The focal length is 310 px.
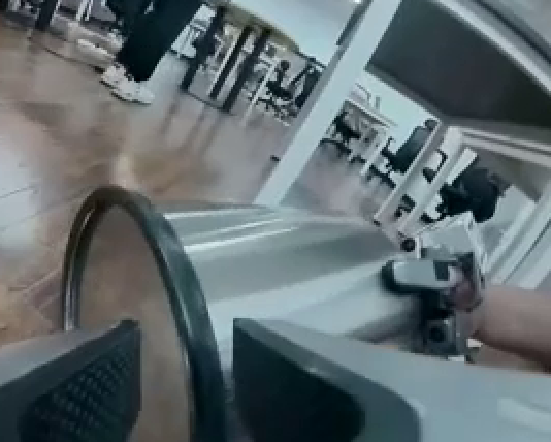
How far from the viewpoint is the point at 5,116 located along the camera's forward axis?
503 millimetres

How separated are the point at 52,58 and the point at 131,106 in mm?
497

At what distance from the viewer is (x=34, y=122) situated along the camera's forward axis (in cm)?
56.5

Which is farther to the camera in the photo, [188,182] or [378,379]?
[188,182]

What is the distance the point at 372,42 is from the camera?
546 millimetres

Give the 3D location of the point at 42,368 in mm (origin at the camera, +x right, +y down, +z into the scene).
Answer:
(-57, 41, 63)

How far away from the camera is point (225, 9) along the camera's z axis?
5.789 ft

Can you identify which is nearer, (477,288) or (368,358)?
(368,358)

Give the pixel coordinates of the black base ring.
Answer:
[197, 354]

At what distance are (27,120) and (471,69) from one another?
1100 millimetres

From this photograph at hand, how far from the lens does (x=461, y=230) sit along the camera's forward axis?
0.342 m

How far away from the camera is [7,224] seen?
0.327 meters

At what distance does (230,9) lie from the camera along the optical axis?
1729mm

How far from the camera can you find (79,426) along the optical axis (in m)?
0.073

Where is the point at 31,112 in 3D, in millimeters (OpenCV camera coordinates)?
(-605, -265, 596)

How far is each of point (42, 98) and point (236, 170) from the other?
70.7cm

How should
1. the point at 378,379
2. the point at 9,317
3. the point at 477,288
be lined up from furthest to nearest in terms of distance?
1. the point at 477,288
2. the point at 9,317
3. the point at 378,379

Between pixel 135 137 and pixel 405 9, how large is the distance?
79.0 centimetres
